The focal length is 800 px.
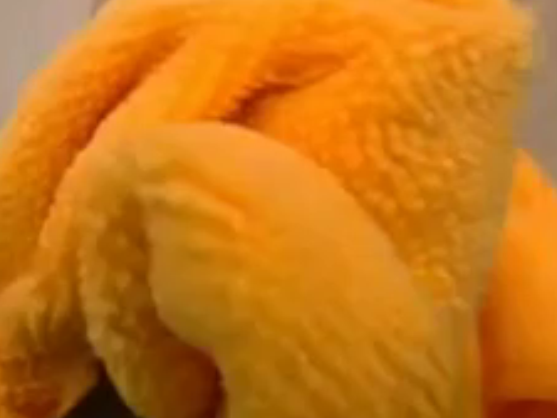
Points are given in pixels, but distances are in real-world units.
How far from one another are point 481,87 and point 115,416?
0.159 feet

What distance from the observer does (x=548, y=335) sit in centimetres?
11.3

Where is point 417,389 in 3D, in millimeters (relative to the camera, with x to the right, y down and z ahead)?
(11, 15, 68)

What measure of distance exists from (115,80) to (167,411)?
0.038 m

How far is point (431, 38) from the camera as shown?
0.084 m

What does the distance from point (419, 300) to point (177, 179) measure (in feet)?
0.078

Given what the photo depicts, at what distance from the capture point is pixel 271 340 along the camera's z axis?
6.6 centimetres

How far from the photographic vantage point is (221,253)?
0.223 feet

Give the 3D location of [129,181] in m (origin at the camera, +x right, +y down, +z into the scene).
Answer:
(-0.014, -0.002, 0.073)

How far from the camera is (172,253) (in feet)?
0.228

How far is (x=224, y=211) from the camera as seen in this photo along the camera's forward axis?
0.069 metres

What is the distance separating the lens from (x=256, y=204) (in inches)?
2.76

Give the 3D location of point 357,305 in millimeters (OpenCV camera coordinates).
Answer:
(6, 8, 69)

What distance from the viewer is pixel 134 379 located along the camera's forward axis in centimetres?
7.4

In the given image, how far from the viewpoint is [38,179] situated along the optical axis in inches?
3.58

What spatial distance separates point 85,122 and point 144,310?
0.028m
